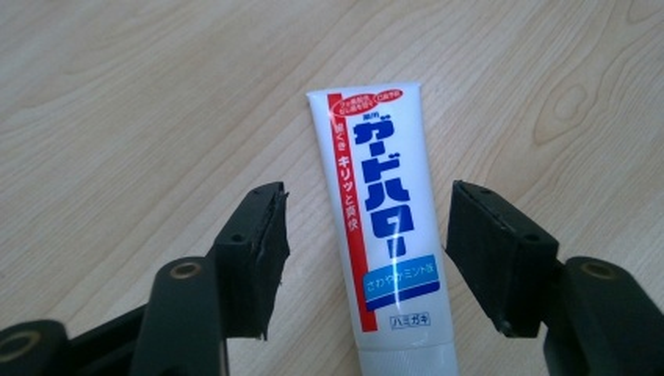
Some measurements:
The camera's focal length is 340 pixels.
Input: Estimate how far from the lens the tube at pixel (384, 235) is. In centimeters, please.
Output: 14.1 centimeters.
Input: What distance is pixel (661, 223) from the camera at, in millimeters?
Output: 168 millimeters.
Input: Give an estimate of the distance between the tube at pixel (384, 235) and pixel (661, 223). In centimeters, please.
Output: 14.5 centimeters.
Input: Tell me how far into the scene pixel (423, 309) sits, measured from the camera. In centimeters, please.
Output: 13.2 centimeters.
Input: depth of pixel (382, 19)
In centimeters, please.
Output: 20.2 centimeters.
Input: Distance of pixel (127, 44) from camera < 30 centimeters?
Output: Yes.
